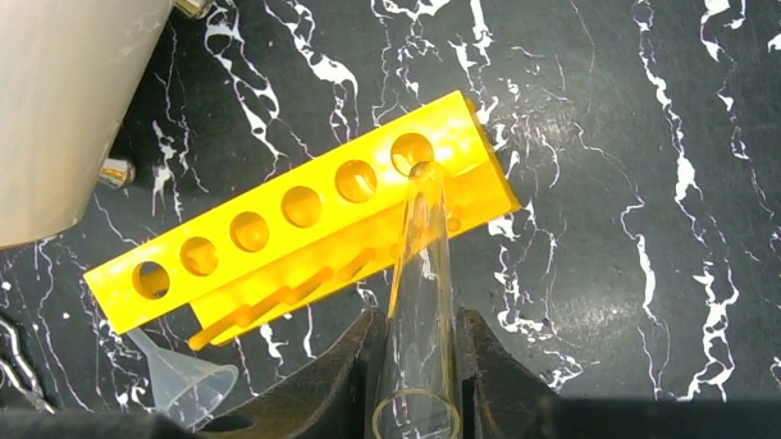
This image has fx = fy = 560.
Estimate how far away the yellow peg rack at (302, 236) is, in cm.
30.6
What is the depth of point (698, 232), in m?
0.365
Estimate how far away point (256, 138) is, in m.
0.374
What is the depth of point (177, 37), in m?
0.365
